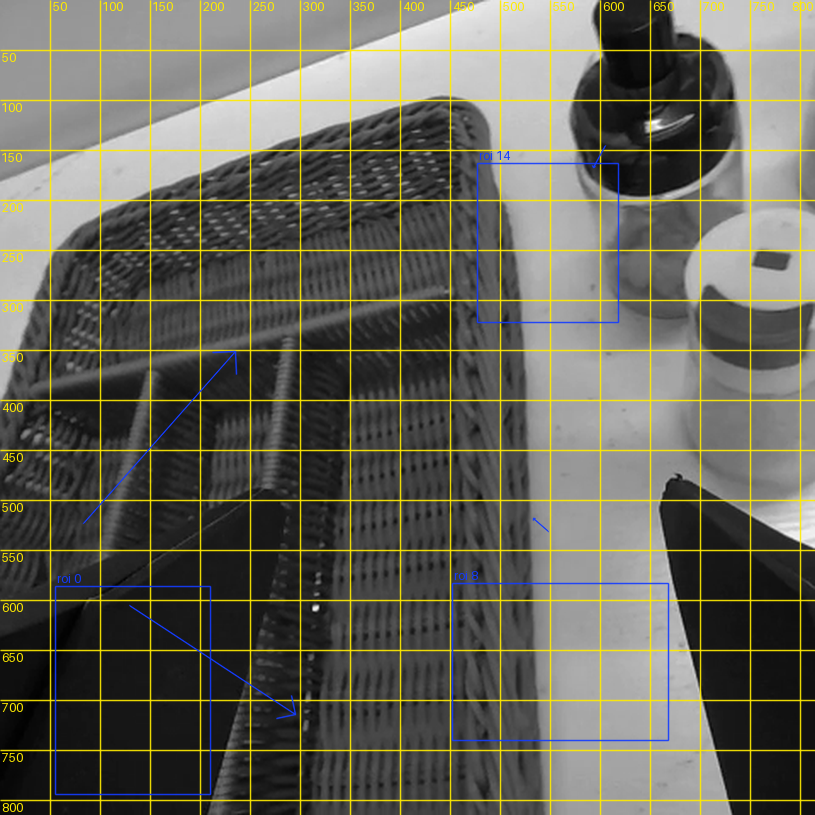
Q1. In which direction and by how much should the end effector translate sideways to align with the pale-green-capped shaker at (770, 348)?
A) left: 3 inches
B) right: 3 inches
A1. B

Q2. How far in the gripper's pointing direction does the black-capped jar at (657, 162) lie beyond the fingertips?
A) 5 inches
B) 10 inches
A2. A

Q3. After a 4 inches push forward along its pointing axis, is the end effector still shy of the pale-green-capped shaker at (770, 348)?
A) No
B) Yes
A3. A

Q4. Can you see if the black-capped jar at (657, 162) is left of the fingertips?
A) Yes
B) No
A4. B

